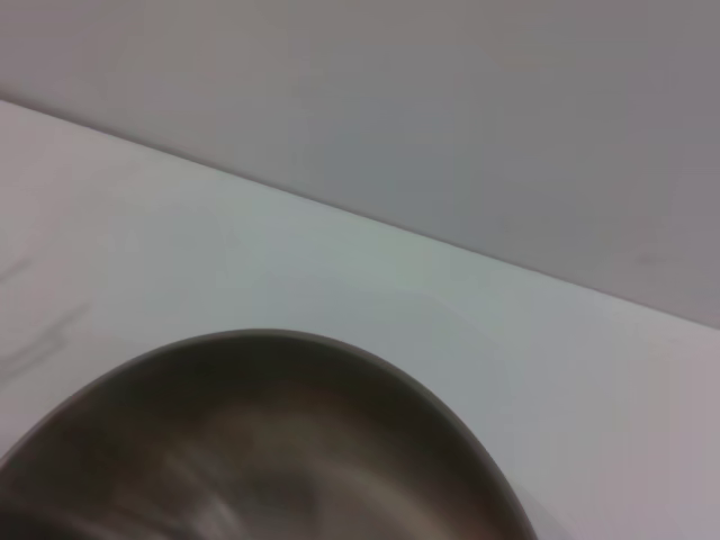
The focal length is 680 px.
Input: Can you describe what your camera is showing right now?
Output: A dark, round, shiny object with a thin rim, like a bowl or pan, is partly in view at the bottom. It is against a plain pale surface, which meets a greyer surface along a slanting line. The picture is a little blurry.
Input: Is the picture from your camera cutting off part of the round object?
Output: Yes, at the bottom.
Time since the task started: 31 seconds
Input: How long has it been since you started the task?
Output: 31 seconds
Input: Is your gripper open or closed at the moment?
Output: I can't tell; no fingers are clearly visible.
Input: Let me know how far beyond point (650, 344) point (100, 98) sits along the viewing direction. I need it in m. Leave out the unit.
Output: 0.093
